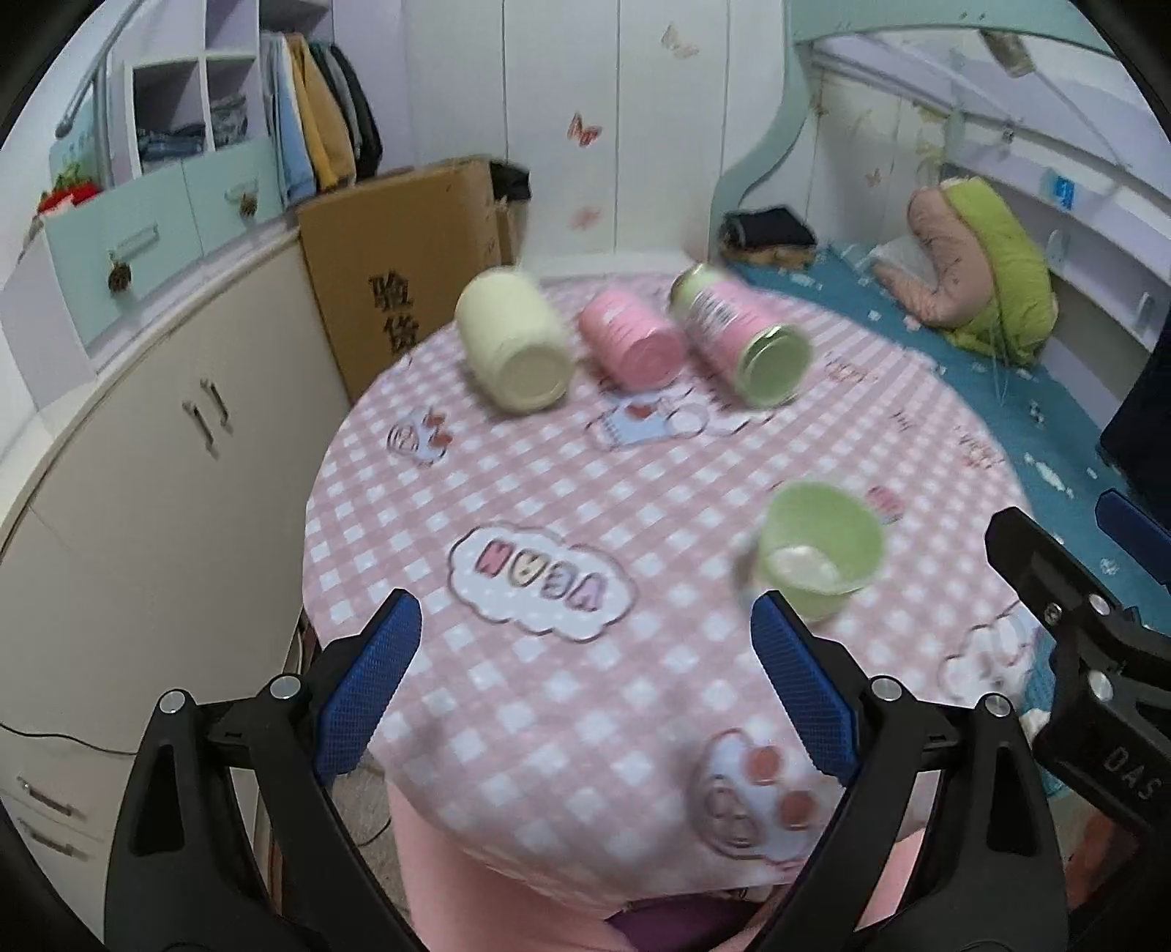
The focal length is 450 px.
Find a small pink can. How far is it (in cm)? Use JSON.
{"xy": [636, 342], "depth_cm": 30.0}
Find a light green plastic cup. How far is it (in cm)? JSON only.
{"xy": [819, 550], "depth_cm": 22.2}
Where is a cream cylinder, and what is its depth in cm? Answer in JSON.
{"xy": [514, 338], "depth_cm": 27.8}
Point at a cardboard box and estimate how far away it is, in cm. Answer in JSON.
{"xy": [392, 246], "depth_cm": 88.0}
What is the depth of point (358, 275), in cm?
91.7
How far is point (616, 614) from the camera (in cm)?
20.5
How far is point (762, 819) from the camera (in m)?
0.128
